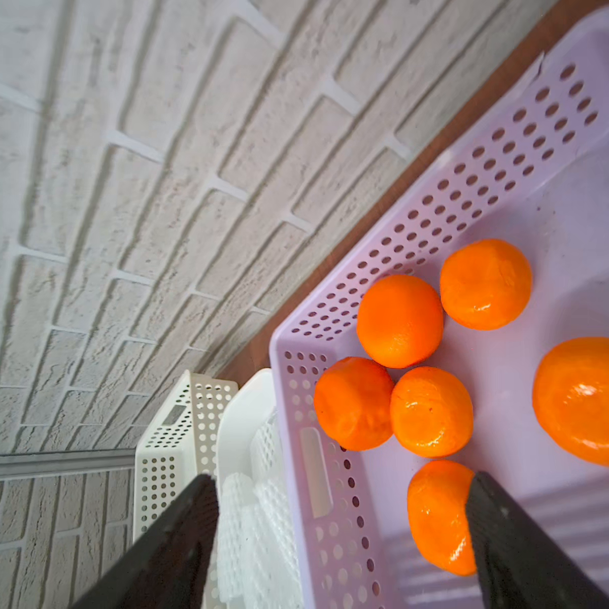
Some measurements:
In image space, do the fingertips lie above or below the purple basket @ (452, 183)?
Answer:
below
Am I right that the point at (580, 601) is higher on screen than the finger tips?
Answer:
no
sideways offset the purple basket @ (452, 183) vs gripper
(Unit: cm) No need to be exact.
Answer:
right: 8 cm
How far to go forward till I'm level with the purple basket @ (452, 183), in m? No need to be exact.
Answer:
0.19 m
